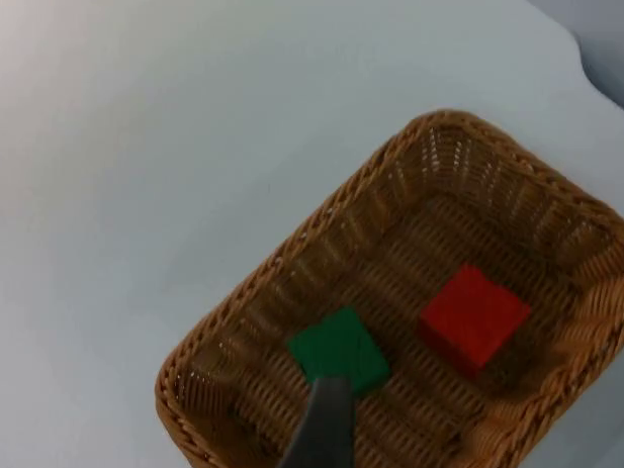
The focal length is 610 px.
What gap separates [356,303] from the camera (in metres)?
0.446

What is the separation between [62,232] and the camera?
1.674 ft

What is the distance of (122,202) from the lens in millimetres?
514

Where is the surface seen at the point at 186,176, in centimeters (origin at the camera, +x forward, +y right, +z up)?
(51.6, -10.5, 4.8)

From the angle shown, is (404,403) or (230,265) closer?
(404,403)

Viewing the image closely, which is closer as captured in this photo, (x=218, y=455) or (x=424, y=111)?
(x=218, y=455)

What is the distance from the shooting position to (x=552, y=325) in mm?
422

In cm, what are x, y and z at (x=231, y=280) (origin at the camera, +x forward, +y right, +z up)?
(47.6, -6.3, -3.6)

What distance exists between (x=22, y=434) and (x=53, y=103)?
0.288 m

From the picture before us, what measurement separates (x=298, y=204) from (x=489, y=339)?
189mm

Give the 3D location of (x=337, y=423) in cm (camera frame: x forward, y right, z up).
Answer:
(9.5, 0.4, -2.9)

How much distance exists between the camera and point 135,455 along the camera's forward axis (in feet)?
1.427

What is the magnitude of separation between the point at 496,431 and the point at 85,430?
0.286 m

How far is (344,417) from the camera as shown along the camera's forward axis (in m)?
0.097

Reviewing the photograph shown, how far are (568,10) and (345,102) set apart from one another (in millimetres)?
193

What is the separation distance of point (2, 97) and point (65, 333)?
242mm

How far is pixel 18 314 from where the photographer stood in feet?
1.598

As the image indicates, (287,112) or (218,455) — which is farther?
(287,112)

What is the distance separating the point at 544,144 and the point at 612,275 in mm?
130

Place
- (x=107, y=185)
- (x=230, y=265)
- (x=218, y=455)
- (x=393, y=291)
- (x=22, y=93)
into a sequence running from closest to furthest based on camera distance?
(x=218, y=455), (x=393, y=291), (x=230, y=265), (x=107, y=185), (x=22, y=93)

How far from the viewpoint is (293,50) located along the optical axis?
0.552 metres

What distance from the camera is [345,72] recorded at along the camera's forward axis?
53.6cm

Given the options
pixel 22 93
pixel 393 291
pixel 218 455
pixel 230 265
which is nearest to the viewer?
pixel 218 455
